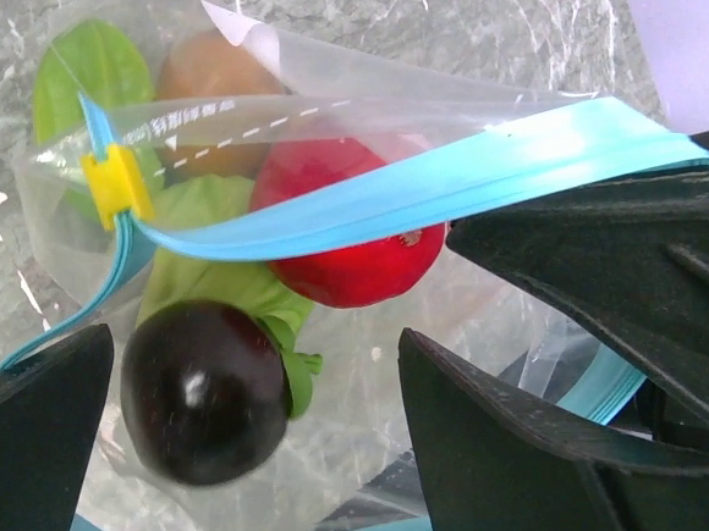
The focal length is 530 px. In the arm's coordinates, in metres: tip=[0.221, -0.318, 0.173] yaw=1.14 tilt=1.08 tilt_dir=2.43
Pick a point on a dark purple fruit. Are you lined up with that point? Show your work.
Dark purple fruit: pixel (207, 397)
Spot straight below the gripper: (223, 340)
Gap right in the image ≈ -0.006 m
Gap up in the image ≈ -0.018 m
Image right, in the arm's axes = (cos(yaw), sin(yaw)) = (cos(1.14), sin(1.14)) = (0.418, 0.909)
Image up, in the arm's axes = (-sin(yaw), cos(yaw)) = (-0.909, 0.418)
Move = gap right * image right + gap up * image up = -0.006 * (0.418, 0.909) + (-0.018) * (-0.909, 0.418) = (0.014, -0.013) m
Target = tip + move = (0.221, -0.318) + (0.014, -0.013) = (0.235, -0.331) m
Length of the move = sqrt(0.014^2 + (-0.013)^2) = 0.019 m
Lined up (within 0.02 m)? 0.019 < 0.02, so yes
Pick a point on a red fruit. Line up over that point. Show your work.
Red fruit: pixel (347, 277)
Spot straight below the gripper: (223, 340)
Gap right in the image ≈ 0.038 m
Gap up in the image ≈ 0.021 m
Image right, in the arm's axes = (cos(yaw), sin(yaw)) = (cos(1.14), sin(1.14)) = (0.418, 0.909)
Image up, in the arm's axes = (-sin(yaw), cos(yaw)) = (-0.909, 0.418)
Move = gap right * image right + gap up * image up = 0.038 * (0.418, 0.909) + 0.021 * (-0.909, 0.418) = (-0.003, 0.043) m
Target = tip + move = (0.221, -0.318) + (-0.003, 0.043) = (0.218, -0.275) m
Length of the move = sqrt((-0.003)^2 + 0.043^2) = 0.043 m
Already lined up (within 0.02 m)? 0.043 >= 0.02, so no
